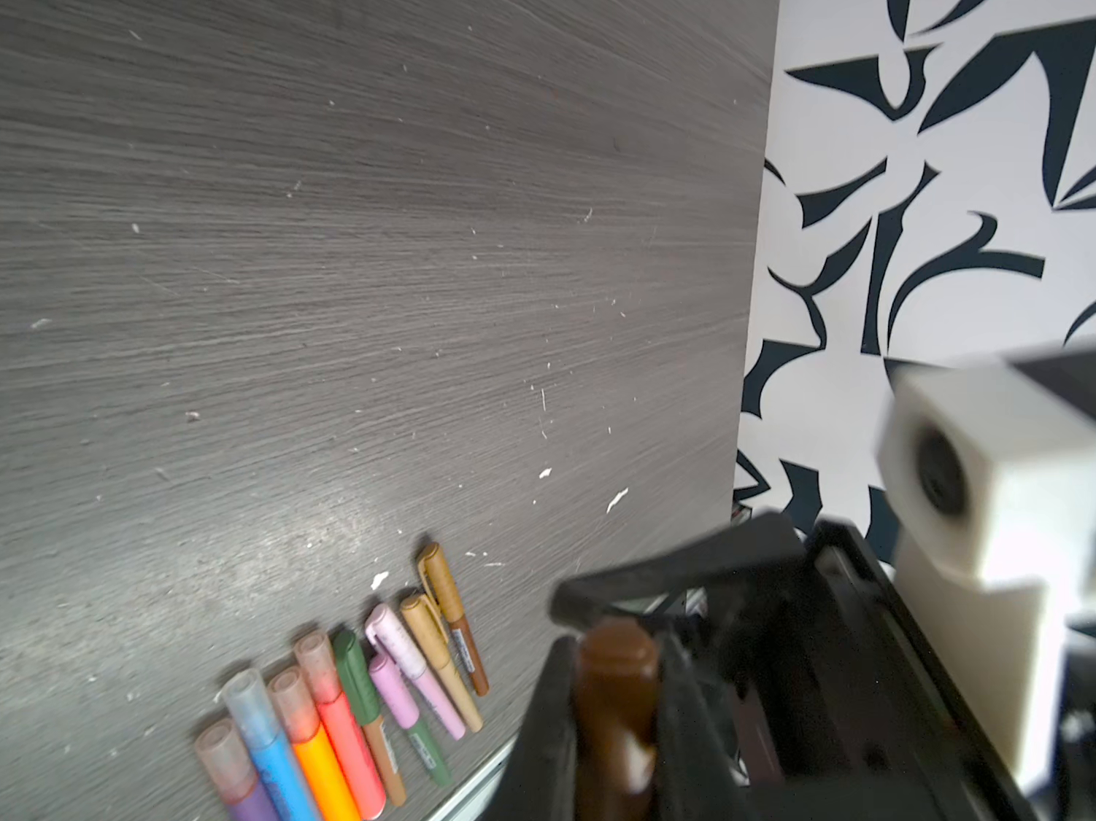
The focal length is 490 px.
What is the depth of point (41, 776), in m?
0.190
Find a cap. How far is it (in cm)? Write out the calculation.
Location: (221, 750)
Opposite edges: (209, 726), (245, 797)
Size in pixels = √((245 − 209)² + (797 − 726)²) = 80 px
True size ≈ 3.7 cm
Distance = focal length × true size / size in pixels = 490 × 3.7 / 80 = 22.7 cm
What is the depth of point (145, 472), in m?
0.198
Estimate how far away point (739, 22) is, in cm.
50.8
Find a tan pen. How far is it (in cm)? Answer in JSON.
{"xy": [435, 574], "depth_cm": 30.8}
